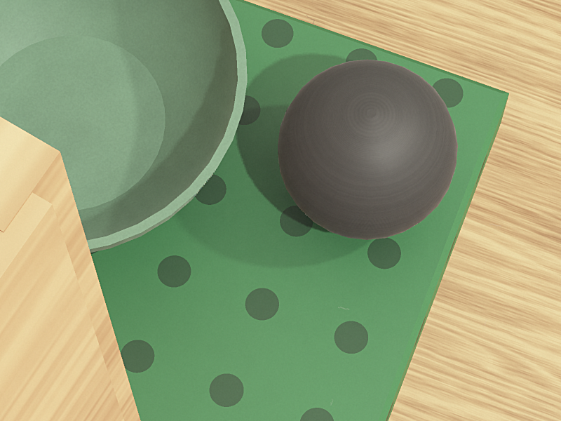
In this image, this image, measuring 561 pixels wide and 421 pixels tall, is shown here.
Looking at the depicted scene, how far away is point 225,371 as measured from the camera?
0.576m

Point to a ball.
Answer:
(367,149)

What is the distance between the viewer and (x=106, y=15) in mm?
609

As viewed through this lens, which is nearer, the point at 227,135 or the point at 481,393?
the point at 227,135

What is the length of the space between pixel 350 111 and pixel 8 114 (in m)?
0.126

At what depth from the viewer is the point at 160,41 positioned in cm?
60.5

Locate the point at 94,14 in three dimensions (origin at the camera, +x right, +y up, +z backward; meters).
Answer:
(-0.063, 0.066, -0.610)

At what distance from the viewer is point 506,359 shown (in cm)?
128.9

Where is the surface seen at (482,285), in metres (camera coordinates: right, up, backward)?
(0.146, -0.055, -1.309)

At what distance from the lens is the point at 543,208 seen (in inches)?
52.35

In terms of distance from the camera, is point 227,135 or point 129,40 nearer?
point 227,135

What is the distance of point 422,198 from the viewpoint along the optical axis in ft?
1.819

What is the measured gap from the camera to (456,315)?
1.301m

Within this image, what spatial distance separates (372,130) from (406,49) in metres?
0.841

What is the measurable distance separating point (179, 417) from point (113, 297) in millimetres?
45

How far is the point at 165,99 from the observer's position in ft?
1.979

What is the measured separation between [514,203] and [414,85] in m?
0.787

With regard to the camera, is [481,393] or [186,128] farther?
[481,393]
